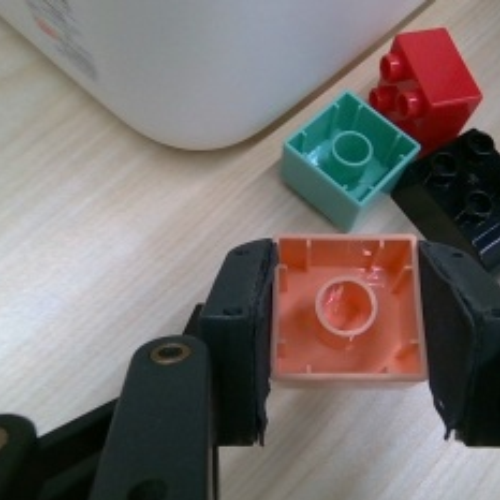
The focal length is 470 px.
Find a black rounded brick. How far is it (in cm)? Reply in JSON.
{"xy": [477, 198], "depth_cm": 14.4}
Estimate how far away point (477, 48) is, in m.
0.20
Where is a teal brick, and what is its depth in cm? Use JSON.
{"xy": [350, 157], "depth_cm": 15.3}
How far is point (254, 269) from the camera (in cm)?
9.1
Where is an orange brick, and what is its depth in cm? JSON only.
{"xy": [346, 312], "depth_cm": 9.7}
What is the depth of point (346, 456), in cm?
13.1
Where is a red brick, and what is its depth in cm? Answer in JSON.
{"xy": [425, 82], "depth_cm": 14.7}
